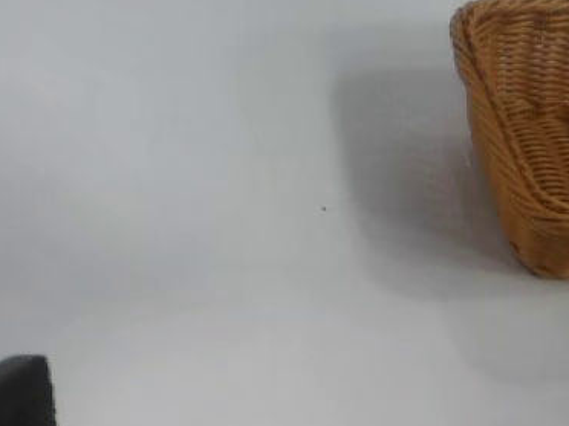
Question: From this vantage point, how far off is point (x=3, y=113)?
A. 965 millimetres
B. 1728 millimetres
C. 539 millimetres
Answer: C. 539 millimetres

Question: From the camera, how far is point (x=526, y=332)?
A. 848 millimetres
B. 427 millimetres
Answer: B. 427 millimetres

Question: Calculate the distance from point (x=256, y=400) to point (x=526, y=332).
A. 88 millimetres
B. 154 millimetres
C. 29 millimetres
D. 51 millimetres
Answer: B. 154 millimetres

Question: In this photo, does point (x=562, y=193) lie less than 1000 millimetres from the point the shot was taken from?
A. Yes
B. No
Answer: A. Yes

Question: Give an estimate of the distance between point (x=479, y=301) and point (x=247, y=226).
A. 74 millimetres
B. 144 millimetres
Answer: B. 144 millimetres

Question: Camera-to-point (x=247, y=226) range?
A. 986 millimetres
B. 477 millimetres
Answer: B. 477 millimetres

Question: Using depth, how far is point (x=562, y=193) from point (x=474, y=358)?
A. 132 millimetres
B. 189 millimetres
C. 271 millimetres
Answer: A. 132 millimetres

